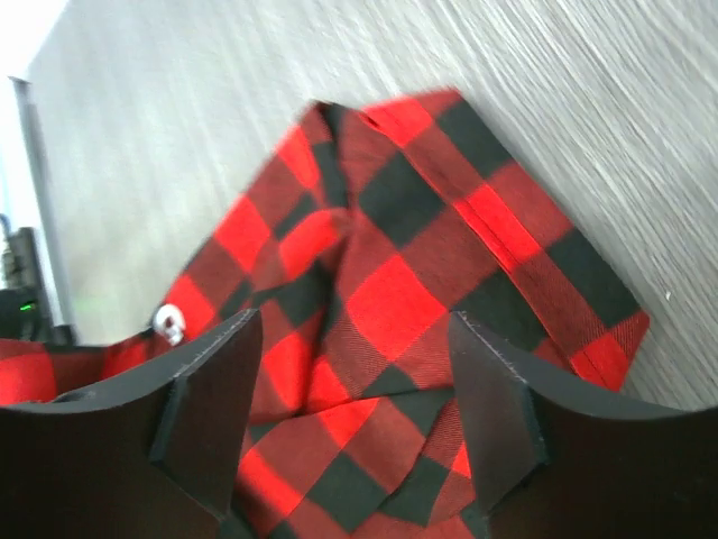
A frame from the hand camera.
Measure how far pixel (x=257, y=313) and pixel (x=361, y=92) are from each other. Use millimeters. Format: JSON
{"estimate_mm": 167}
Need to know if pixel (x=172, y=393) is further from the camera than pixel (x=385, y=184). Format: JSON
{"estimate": false}
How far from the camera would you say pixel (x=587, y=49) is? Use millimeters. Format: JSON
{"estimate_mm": 193}
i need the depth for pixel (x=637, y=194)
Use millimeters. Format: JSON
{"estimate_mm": 181}
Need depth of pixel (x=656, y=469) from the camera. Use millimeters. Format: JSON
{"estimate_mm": 50}
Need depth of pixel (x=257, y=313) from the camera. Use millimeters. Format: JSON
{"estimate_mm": 143}
